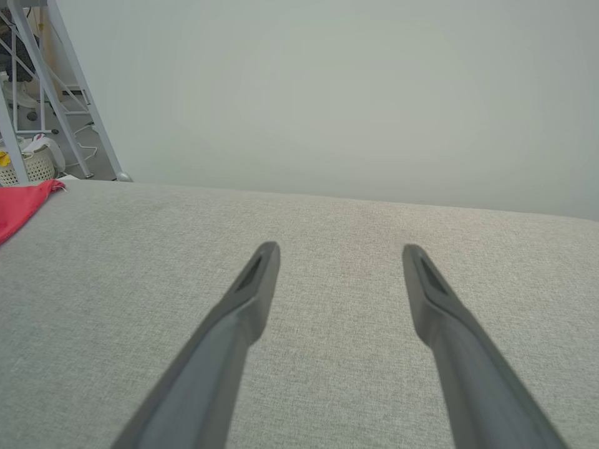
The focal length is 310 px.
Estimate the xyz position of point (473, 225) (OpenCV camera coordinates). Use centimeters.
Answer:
(22.3, 0.1, 37.4)

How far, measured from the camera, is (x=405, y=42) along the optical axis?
46.6 centimetres

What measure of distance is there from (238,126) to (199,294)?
430 mm

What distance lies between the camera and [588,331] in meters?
0.235

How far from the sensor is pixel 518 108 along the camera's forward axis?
1.545 ft

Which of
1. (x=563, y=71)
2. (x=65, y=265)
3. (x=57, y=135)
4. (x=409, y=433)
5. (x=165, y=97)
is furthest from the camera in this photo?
(x=57, y=135)

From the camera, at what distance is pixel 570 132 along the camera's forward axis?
468mm

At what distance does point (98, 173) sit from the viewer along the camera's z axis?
4.225 ft

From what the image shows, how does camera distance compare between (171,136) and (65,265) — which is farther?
(171,136)

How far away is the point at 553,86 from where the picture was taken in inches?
17.30

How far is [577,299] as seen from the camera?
0.265 meters

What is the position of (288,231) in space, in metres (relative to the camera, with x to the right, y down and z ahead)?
(-0.013, 0.008, 0.369)

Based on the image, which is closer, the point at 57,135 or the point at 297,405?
the point at 297,405

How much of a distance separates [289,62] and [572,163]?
1.753ft

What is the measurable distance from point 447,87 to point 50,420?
1.992 ft

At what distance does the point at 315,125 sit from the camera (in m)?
0.582

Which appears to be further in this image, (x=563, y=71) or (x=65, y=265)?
(x=563, y=71)

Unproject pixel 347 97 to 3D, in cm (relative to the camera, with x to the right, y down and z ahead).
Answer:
(8.6, -22.6, 53.7)

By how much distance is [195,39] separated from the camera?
0.558 meters

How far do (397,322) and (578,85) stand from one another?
19.68 inches

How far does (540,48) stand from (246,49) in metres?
0.473

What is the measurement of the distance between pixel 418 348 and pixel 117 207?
0.406 meters

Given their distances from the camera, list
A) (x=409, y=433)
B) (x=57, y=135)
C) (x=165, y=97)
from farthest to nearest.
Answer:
(x=57, y=135), (x=165, y=97), (x=409, y=433)
